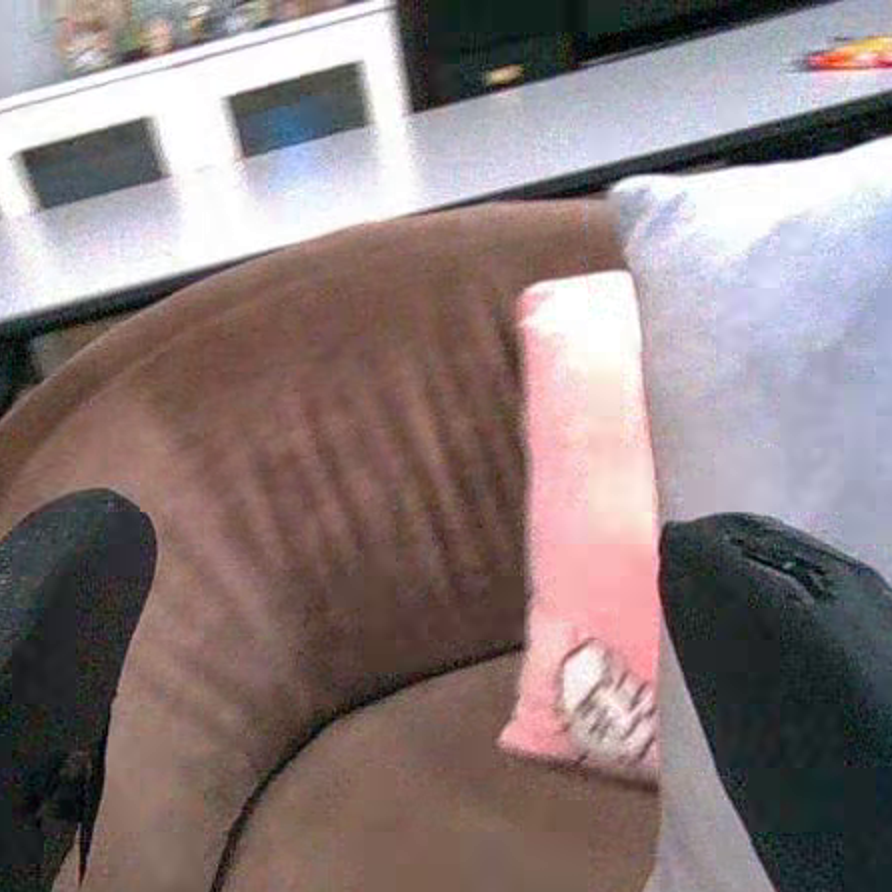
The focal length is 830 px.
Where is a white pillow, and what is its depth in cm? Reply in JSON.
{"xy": [805, 289], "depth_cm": 29.5}
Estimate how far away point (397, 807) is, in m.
0.585
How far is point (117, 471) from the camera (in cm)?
55.1
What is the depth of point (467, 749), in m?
0.614
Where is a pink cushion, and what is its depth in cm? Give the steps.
Location: (587, 685)
Edge pixels: (578, 762), (586, 276)
Size in the image = √((586 - 578)² + (762 - 276)²) = 486 px
Physical size ≈ 33.7 cm
Depth = focal length · physical size / size in the image = 830 · 33.7 / 486 = 57.6 cm
